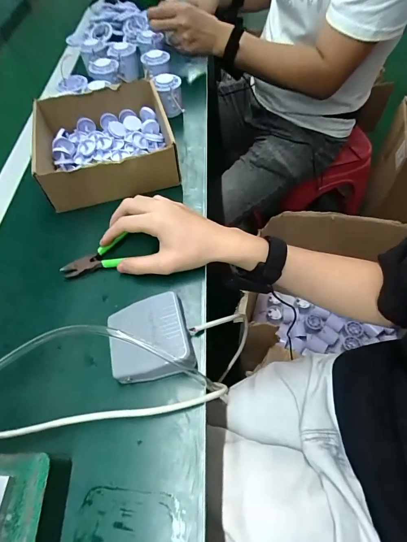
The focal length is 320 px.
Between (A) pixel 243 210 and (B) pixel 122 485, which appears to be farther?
(A) pixel 243 210

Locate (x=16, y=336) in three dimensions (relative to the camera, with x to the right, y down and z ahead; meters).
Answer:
(-0.217, 0.076, 0.373)

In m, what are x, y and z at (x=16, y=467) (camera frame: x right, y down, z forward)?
(-0.150, 0.158, 0.259)

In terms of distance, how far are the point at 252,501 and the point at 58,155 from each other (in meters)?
0.547

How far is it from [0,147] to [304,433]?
1.605 meters

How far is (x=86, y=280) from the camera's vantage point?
406 millimetres

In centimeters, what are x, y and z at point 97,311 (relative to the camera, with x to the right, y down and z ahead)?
(-12.5, 4.7, 38.0)

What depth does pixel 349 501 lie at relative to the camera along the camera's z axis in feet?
1.216

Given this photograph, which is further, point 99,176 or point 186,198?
point 186,198

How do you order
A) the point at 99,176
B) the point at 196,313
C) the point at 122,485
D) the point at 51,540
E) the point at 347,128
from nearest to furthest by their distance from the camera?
the point at 51,540
the point at 122,485
the point at 196,313
the point at 99,176
the point at 347,128

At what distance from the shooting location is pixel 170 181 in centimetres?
47.3

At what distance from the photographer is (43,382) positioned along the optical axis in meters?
0.336

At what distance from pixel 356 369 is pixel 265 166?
0.495m

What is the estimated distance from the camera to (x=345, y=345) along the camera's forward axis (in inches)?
40.69

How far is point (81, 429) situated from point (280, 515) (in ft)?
0.791

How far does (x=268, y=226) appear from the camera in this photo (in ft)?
2.806

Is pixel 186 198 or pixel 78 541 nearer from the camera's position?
pixel 78 541

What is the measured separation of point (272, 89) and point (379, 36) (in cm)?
24.9

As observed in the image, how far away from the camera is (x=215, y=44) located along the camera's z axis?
66.2 centimetres

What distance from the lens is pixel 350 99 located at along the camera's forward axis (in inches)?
28.91

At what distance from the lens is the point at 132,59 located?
2.094 feet

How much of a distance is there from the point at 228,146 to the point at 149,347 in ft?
3.031

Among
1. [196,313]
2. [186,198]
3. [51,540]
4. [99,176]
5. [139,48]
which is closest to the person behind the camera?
[51,540]
